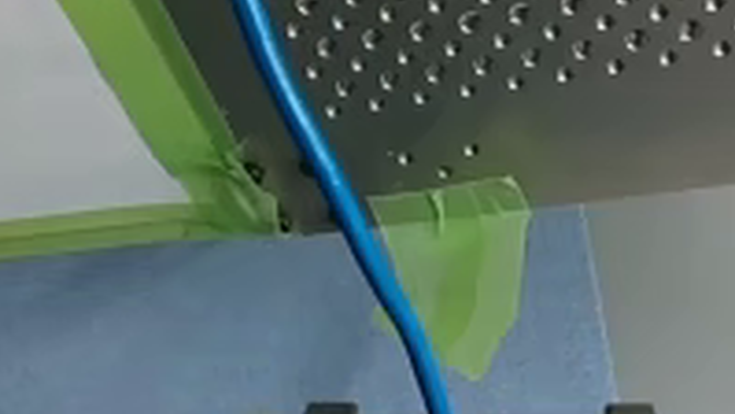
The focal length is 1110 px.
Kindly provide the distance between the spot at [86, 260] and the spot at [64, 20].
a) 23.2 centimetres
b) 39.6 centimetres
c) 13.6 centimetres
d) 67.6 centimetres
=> a)
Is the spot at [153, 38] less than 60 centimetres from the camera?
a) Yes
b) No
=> a)
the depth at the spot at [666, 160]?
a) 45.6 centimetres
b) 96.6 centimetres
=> a)
